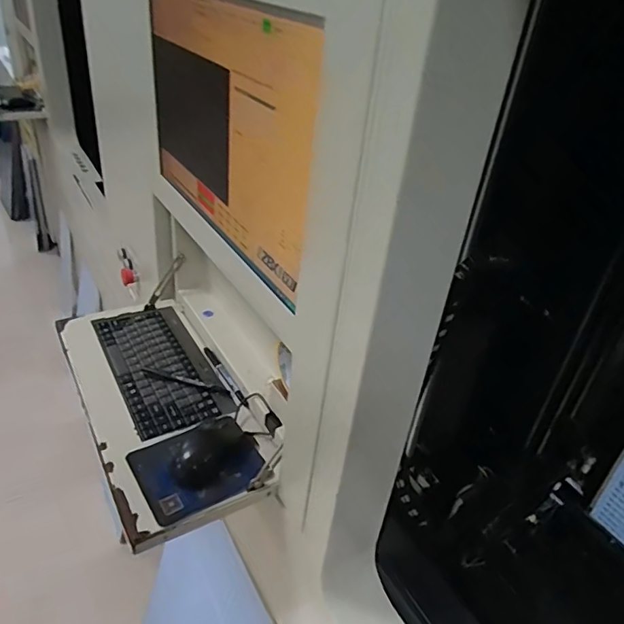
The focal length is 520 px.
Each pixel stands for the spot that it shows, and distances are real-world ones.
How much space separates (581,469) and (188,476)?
53.8cm

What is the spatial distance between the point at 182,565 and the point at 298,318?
97.8cm

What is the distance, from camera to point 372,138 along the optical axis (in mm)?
350

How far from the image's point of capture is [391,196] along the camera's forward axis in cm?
34.3

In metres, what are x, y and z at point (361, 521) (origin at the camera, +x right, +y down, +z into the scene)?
(0.055, 0.234, 0.588)

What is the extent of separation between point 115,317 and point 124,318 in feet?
0.04

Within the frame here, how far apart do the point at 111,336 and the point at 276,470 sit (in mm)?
373

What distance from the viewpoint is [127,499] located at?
1.997 ft

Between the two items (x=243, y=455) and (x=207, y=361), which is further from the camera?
(x=207, y=361)

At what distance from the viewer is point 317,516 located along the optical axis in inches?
22.85

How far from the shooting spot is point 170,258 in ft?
3.01

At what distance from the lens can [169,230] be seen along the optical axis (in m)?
0.89

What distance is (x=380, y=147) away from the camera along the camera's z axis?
0.34m

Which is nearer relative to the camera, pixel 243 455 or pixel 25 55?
pixel 243 455

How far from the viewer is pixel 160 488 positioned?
2.036ft

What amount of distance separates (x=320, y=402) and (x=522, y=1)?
1.147 ft

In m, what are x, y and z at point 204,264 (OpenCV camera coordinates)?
(-0.186, -0.082, 0.913)

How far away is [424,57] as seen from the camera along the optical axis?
29.4cm

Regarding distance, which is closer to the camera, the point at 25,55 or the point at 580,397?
the point at 580,397

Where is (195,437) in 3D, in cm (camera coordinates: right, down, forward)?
(-14.8, 15.9, 66.6)

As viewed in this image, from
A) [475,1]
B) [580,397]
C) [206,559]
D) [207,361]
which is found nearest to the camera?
[475,1]

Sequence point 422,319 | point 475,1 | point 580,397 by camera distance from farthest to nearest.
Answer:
point 580,397
point 422,319
point 475,1

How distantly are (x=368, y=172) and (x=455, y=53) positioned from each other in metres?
0.09
